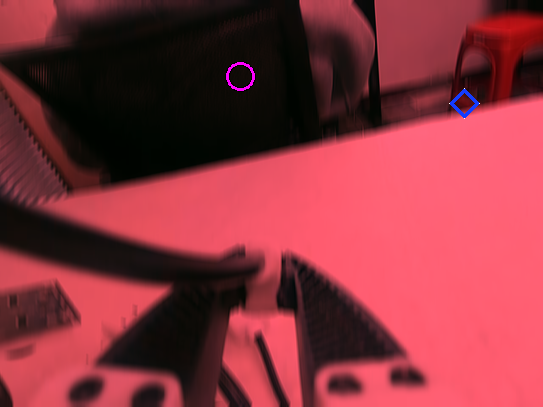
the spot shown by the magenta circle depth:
55.4 centimetres
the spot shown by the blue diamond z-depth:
166.0 centimetres
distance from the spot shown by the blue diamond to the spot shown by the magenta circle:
142.1 centimetres
